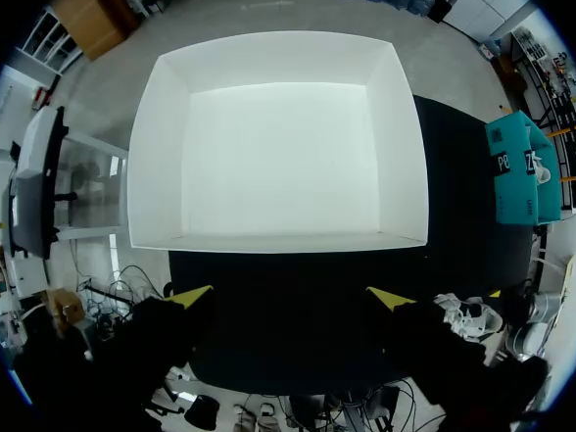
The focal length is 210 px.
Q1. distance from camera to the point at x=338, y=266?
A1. It's 35.1 cm away.

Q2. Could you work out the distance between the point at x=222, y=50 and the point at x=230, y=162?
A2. It comes to 20.7 cm.

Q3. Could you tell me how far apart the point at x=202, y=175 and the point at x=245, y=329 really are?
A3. Around 30.4 cm, point to point.

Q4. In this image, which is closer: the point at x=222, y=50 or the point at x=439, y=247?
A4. The point at x=222, y=50 is closer to the camera.

